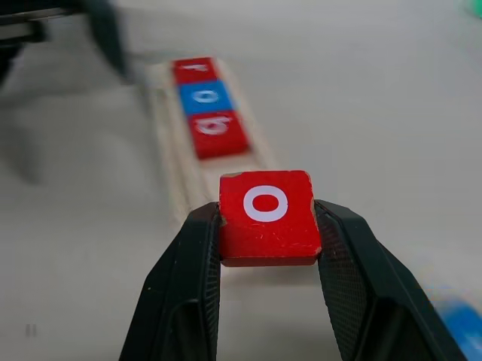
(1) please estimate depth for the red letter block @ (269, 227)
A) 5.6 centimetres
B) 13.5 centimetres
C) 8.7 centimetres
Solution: C
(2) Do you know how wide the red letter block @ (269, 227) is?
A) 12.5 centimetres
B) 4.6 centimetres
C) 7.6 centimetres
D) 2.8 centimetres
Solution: D
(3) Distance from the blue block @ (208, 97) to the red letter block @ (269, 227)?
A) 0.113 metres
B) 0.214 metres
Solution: A
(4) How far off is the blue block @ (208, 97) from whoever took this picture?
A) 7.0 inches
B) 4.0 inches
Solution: A
